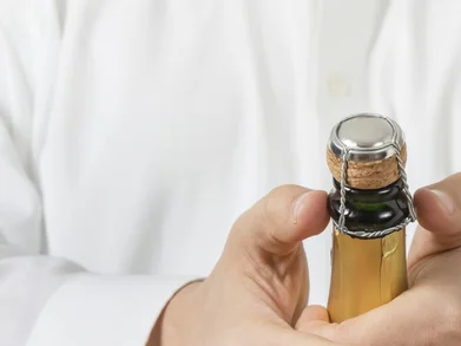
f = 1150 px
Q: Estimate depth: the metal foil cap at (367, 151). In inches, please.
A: 18 in
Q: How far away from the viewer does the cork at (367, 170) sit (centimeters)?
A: 46 cm
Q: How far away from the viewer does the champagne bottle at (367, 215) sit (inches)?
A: 19 in
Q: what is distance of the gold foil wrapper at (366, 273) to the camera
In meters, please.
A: 0.51 m
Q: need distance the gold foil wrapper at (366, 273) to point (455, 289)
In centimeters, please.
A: 6 cm
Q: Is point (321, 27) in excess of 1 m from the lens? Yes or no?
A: no
